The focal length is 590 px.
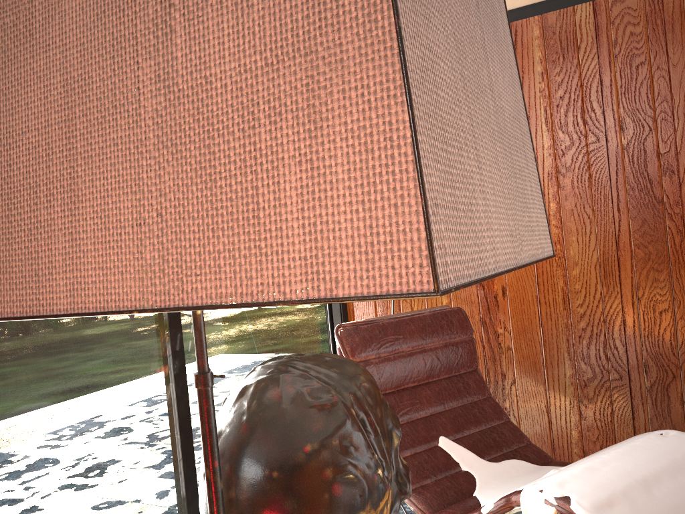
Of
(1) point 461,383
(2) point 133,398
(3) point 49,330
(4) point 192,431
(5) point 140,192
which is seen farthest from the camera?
(1) point 461,383

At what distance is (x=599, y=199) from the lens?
2255 mm

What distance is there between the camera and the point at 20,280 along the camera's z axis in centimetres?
35

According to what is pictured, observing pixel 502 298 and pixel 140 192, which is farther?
pixel 502 298

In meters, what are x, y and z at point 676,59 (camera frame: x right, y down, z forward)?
(1.19, -0.70, 2.12)

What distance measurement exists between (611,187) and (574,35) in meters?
0.60

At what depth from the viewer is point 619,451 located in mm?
1489

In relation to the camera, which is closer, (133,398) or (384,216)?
(384,216)

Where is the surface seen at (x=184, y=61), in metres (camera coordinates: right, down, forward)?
(-0.08, -0.10, 0.30)

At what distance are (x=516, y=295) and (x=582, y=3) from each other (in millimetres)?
1146

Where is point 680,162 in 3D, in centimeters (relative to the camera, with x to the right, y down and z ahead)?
(121, -34, 212)

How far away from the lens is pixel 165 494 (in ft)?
5.63

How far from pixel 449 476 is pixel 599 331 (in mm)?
907

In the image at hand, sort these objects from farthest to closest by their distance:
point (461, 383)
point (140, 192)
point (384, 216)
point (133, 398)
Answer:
point (461, 383)
point (133, 398)
point (140, 192)
point (384, 216)

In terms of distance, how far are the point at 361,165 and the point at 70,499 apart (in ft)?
4.95

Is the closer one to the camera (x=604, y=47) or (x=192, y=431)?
(x=192, y=431)

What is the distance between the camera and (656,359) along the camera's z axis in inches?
86.3

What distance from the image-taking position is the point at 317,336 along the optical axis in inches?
104

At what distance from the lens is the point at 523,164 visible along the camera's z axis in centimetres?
45

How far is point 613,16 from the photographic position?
220 centimetres

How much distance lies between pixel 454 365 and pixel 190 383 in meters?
0.91

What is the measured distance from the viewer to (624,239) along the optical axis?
2.22 metres

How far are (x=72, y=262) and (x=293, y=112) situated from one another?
0.16m
